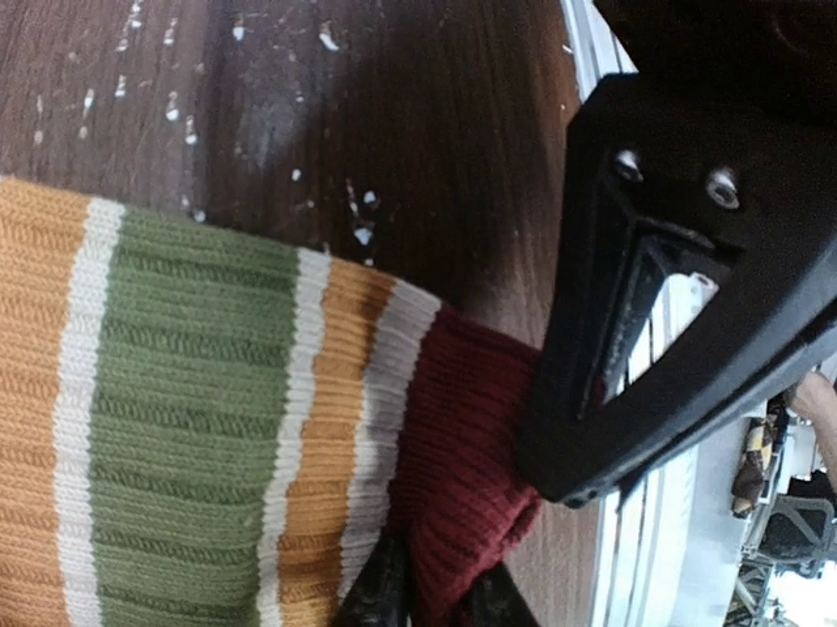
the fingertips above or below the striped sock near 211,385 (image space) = below
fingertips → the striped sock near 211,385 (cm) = 6.3
